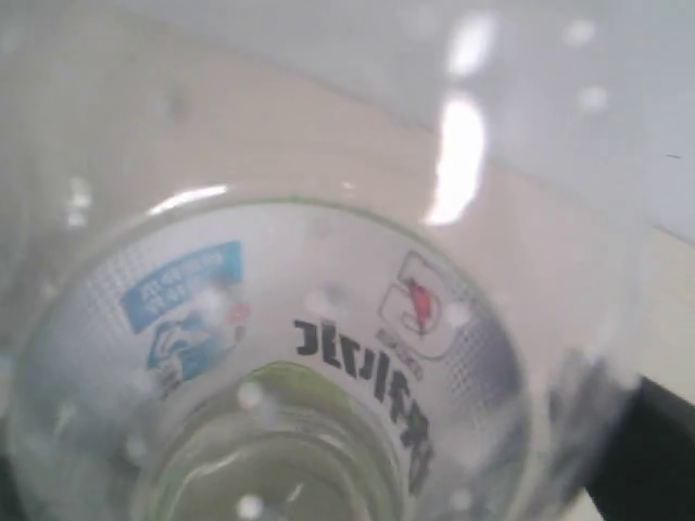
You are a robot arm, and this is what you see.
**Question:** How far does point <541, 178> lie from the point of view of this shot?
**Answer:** About 13.5 inches

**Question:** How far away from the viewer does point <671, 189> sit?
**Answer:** About 11.8 inches

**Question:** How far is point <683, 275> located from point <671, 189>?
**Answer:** About 1.9 inches

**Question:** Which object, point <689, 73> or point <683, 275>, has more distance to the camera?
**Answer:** Point <683, 275>

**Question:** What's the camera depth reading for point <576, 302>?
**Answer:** About 11.1 inches

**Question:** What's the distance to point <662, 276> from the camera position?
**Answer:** About 11.7 inches

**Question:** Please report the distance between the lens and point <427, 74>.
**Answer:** About 13.9 inches

